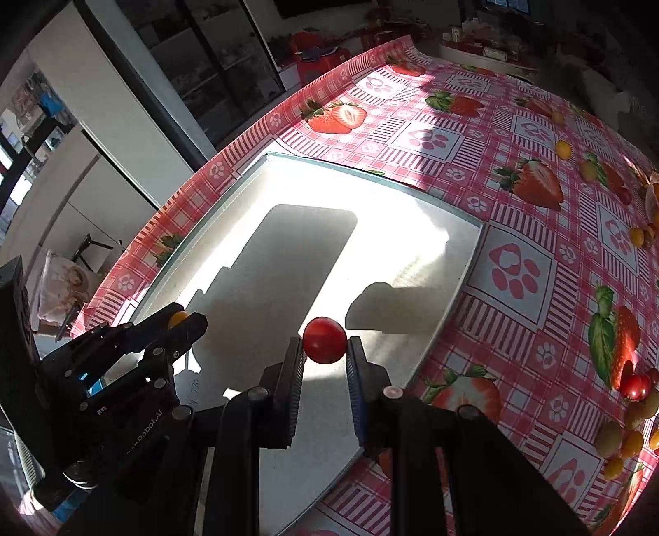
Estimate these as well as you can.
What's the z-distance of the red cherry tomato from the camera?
115 mm

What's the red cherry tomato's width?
21 mm

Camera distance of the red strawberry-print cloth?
147 mm

